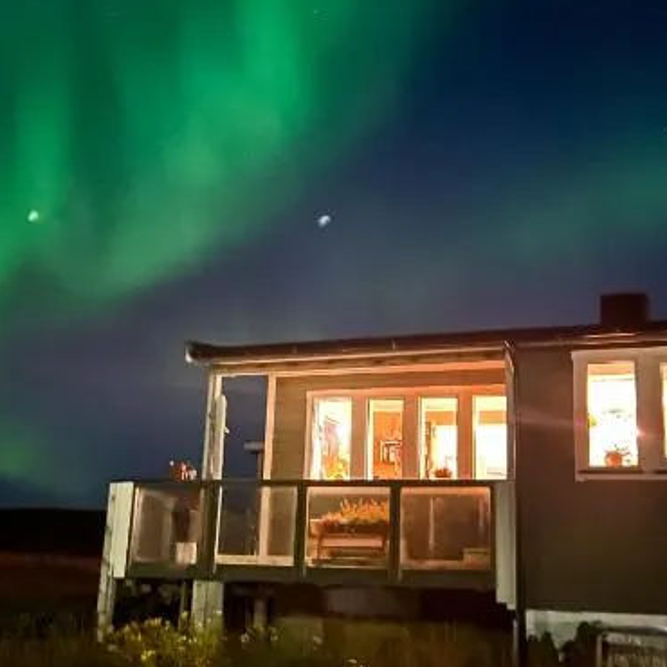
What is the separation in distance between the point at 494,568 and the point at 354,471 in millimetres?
3869

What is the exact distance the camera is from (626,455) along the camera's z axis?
45.4 ft

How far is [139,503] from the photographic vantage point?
48.9 ft

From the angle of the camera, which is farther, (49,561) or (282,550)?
(49,561)

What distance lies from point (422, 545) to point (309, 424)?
3.49m

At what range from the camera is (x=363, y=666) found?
1132 centimetres

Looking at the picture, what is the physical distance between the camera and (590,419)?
46.5ft

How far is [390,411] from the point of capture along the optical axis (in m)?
17.0

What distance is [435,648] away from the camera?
1261 cm

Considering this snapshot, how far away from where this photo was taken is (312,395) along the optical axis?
1699 centimetres

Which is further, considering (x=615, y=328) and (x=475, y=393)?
(x=475, y=393)

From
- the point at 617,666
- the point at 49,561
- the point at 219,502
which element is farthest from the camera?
the point at 49,561

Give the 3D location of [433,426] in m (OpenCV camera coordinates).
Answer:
(1.53, 1.42, 16.75)

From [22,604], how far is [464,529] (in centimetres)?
1077

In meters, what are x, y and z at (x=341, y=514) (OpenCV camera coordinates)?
(0.11, 2.45, 14.79)

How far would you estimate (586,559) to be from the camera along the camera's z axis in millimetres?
13702

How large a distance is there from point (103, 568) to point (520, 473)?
5.85m

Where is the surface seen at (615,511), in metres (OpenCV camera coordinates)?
(3.53, 2.22, 13.70)

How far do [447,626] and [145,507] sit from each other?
438cm

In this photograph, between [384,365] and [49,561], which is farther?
[49,561]

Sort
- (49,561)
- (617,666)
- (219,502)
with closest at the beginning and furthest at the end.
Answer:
(617,666) → (219,502) → (49,561)

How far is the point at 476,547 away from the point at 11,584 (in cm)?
1649

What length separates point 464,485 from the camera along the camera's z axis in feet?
45.7
